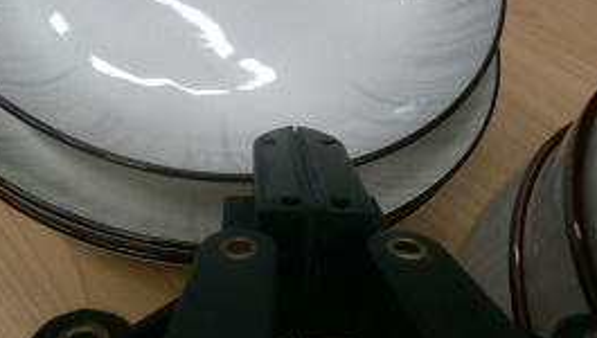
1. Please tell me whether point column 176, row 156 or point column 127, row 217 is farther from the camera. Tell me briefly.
Point column 176, row 156, I'd say.
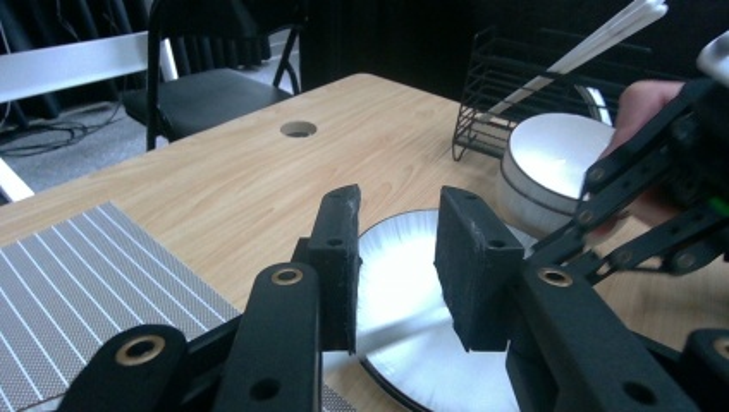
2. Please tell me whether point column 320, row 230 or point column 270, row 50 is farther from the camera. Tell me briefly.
Point column 270, row 50, I'd say.
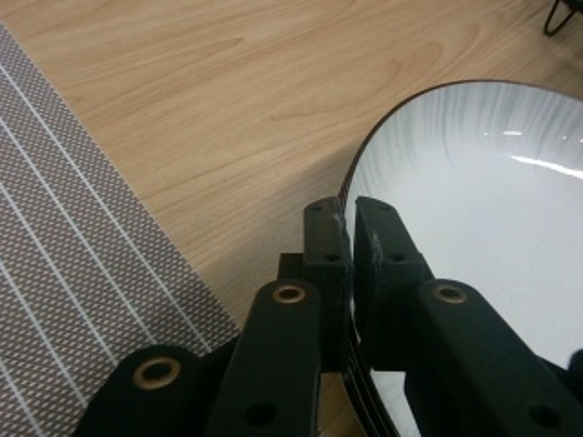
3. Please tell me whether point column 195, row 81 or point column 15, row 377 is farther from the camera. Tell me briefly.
Point column 195, row 81, I'd say.
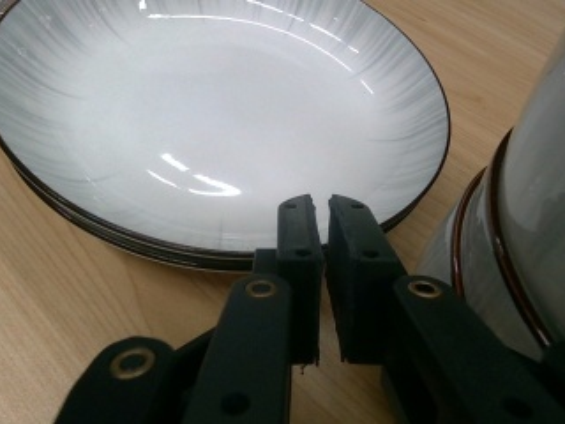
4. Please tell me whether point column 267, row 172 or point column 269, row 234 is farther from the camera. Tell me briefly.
Point column 267, row 172, I'd say.
